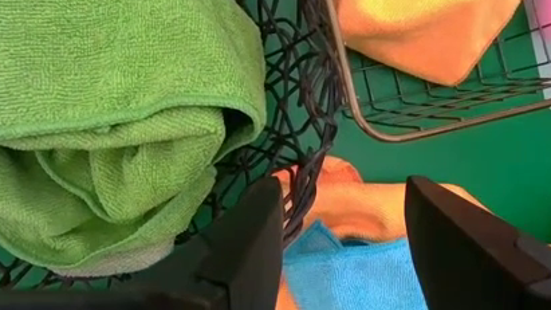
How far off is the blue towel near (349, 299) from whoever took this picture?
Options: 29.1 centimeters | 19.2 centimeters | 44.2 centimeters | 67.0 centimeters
29.1 centimeters
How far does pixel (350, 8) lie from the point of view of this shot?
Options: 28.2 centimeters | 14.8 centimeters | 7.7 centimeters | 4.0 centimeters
28.2 centimeters
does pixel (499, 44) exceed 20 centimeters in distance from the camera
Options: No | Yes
Yes
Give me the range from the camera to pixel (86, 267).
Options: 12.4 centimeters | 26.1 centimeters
26.1 centimeters
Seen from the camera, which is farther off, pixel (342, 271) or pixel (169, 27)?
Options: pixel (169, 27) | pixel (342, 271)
pixel (342, 271)
